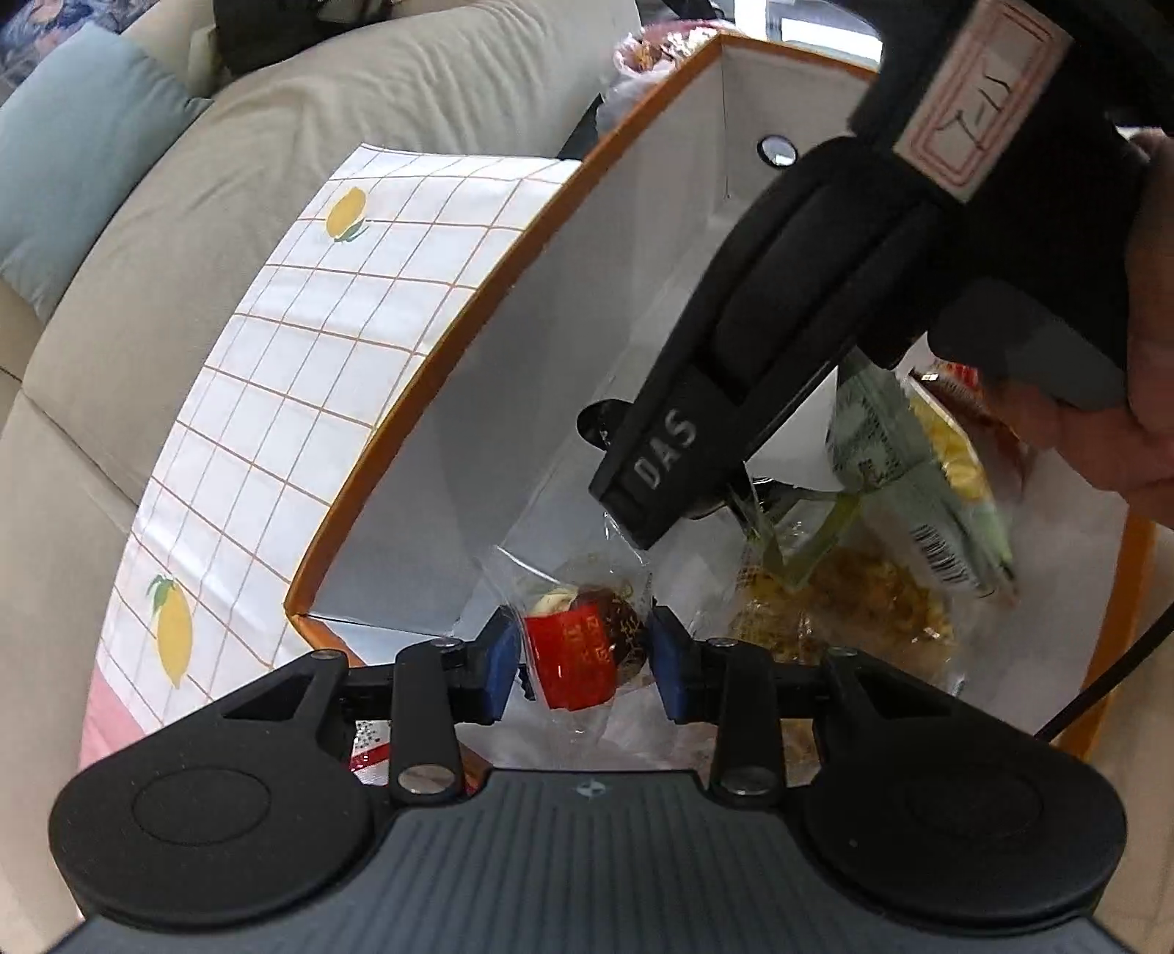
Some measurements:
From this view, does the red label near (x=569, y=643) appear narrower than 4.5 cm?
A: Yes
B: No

A

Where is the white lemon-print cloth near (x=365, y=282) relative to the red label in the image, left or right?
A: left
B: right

A

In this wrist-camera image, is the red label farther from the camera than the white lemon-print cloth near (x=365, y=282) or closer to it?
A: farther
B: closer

B

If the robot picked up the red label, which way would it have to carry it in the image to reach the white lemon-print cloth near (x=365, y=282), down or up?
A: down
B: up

B

